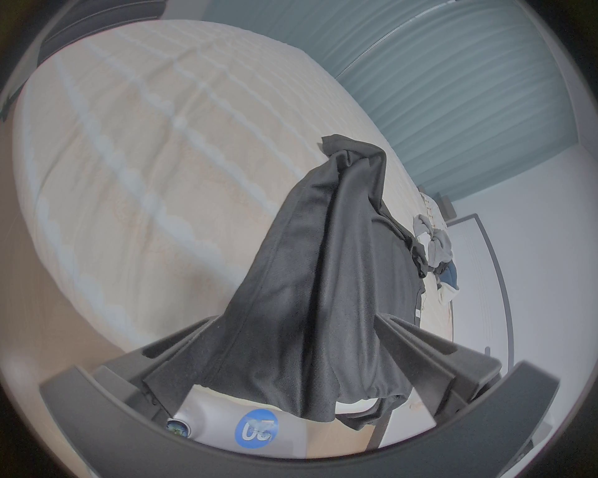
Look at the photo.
Need depth of point [443, 235] from the camera.
(A) 35.1 cm
(B) 73.7 cm
(C) 50.9 cm
Answer:
(C) 50.9 cm
Distance from point [246, 203] to point [443, 235]?
(A) 17.3 cm
(B) 35.3 cm
(C) 147.3 cm
(D) 72.1 cm
Answer:
(D) 72.1 cm
Please estimate how far point [419, 234] lies from point [325, 200].
(A) 52.1 cm
(B) 76.5 cm
Answer:
(A) 52.1 cm
